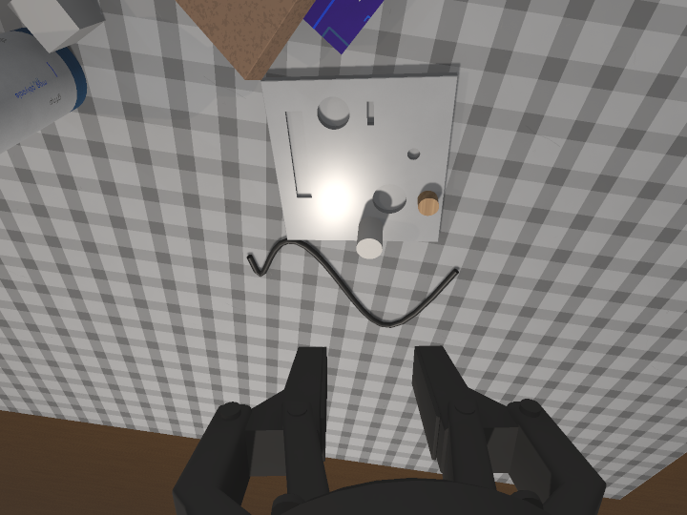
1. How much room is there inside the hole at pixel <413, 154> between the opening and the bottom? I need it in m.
Roughly 0.005 meters
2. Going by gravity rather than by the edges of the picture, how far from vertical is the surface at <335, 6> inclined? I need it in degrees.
Roughly 90 deg
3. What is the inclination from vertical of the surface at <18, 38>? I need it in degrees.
Roughly 0 deg
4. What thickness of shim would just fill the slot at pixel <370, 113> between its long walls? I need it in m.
Roughly 0.006 meters
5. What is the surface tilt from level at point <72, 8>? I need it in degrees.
Roughly 90 deg
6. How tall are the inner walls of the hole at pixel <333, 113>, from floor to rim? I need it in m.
Roughly 0.008 meters
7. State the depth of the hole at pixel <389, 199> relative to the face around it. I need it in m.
Roughly 0.006 meters
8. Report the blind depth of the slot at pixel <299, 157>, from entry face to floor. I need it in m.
Roughly 0.004 meters
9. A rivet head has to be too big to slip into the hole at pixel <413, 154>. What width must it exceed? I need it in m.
Roughly 0.011 meters
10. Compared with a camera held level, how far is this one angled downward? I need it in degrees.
Roughly 50 deg
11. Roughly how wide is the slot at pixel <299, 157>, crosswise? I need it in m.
Roughly 0.015 meters
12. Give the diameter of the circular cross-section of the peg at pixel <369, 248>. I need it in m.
Roughly 0.024 meters
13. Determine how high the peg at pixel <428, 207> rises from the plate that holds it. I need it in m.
Roughly 0.013 meters
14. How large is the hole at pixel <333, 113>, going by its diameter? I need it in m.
Roughly 0.027 meters
